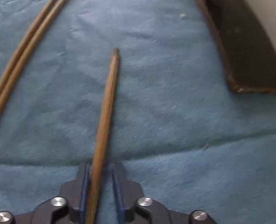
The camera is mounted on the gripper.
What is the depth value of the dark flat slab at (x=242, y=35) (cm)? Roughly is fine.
~16 centimetres
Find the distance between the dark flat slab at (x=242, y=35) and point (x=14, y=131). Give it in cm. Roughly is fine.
~25 centimetres
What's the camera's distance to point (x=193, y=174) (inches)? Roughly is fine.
~5 inches
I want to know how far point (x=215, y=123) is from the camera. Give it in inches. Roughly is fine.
~5 inches
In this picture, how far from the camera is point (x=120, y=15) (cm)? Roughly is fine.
~18 centimetres
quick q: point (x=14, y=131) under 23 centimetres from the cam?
yes
